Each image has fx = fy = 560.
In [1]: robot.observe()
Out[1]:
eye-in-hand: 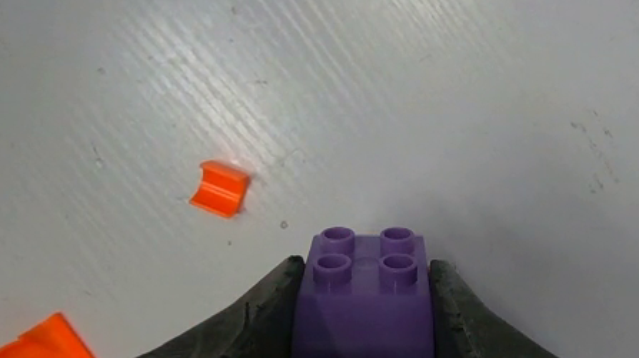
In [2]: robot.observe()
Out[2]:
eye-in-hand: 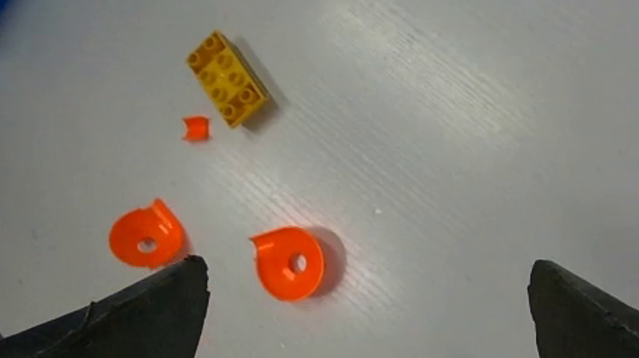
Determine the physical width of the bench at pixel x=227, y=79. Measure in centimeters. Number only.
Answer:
3
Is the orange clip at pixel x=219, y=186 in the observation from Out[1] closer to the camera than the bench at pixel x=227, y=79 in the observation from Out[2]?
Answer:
yes
